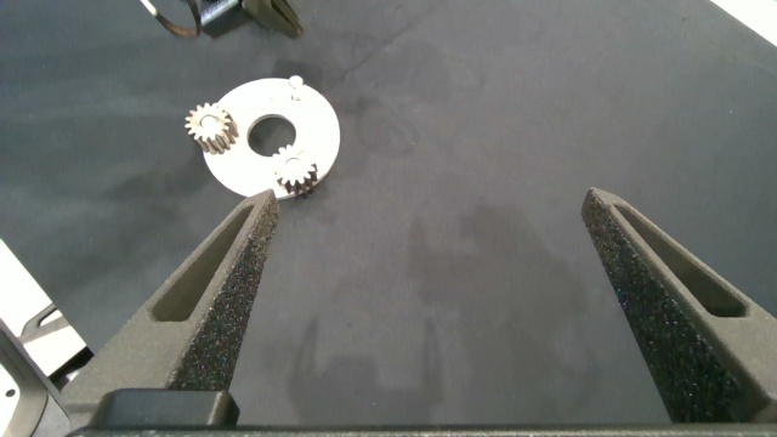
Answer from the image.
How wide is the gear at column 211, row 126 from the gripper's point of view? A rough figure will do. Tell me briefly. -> Around 0.05 m, I'd say.
